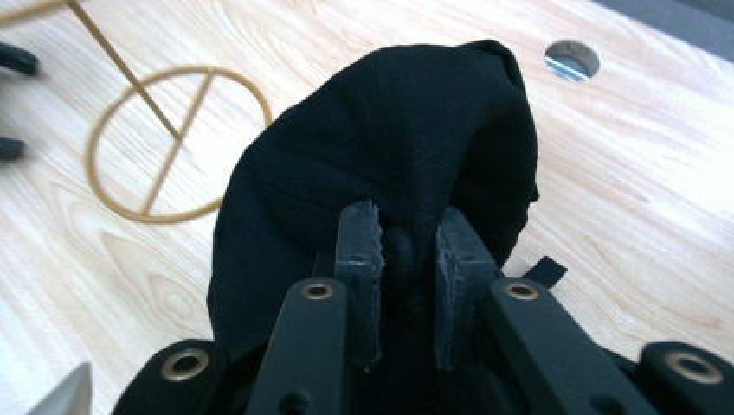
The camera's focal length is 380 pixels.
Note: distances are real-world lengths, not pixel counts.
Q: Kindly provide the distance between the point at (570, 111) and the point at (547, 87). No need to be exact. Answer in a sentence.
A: A straight line from the point at (570, 111) to the point at (547, 87) would be 3 cm long.
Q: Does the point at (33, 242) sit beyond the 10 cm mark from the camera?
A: yes
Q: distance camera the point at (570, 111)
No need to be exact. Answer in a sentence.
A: In this image, the depth of the point at (570, 111) is roughly 33 cm.
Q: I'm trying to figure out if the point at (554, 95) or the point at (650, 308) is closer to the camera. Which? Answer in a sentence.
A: Out of the point at (554, 95) and the point at (650, 308), closest to the camera is the point at (650, 308).
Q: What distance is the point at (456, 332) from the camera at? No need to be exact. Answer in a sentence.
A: The point at (456, 332) has a depth from the camera of 8 cm.
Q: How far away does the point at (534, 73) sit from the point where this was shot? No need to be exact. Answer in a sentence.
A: The point at (534, 73) has a depth from the camera of 35 cm.
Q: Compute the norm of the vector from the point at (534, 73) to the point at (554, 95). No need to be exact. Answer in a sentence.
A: Between the point at (534, 73) and the point at (554, 95), the distance is 3 cm.
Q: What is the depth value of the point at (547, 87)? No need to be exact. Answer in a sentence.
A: The point at (547, 87) lies at roughly 34 cm from the camera.
